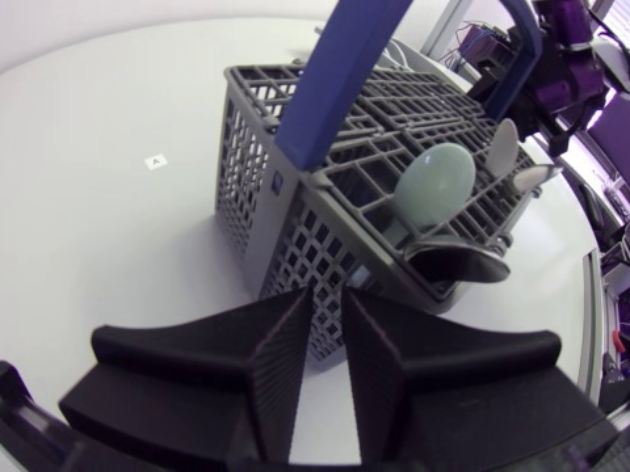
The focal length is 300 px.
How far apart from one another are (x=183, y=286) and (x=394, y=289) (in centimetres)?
14.2

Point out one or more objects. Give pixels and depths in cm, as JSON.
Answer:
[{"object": "dark spoon", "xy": [457, 262], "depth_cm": 9.5}]

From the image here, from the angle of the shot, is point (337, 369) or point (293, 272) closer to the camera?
point (293, 272)

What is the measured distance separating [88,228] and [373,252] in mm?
204

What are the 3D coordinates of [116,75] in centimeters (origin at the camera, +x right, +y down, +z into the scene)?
(-26.2, -20.1, 28.0)

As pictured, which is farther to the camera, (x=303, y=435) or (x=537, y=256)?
(x=537, y=256)

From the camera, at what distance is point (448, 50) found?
4.116 feet

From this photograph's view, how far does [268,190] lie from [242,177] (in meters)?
0.04

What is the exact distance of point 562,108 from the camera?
203mm

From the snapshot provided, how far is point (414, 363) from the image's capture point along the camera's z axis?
0.04 metres

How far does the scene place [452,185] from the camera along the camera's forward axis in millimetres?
112

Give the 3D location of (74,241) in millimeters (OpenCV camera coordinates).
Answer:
(-176, 8, 165)

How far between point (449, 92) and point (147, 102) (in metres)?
0.31

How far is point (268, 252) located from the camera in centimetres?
14.3

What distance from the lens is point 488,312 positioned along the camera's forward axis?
0.831ft

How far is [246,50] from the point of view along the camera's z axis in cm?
41.0

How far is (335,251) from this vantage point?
115mm

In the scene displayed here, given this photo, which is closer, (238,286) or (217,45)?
(238,286)
